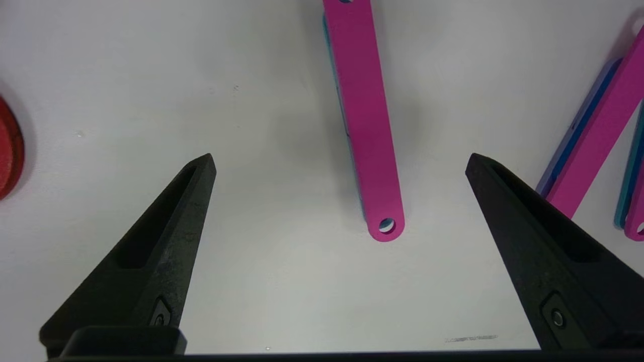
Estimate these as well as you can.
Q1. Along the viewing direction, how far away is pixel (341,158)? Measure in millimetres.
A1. 170 mm

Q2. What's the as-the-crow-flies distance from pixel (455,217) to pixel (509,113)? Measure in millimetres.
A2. 65 mm

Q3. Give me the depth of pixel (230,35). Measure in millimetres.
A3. 147 mm

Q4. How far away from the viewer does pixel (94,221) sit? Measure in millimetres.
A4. 162 mm

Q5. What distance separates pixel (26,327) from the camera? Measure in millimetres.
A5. 172 mm

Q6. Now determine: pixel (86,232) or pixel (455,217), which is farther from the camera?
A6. pixel (455,217)

